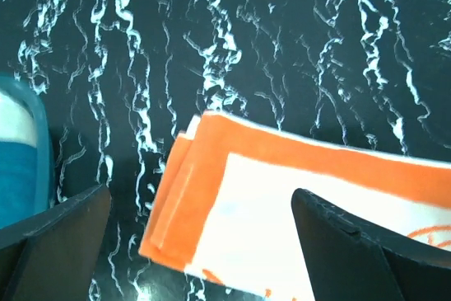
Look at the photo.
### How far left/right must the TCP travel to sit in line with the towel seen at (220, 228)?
right 1.9 cm

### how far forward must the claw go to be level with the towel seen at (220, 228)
~8.8 cm

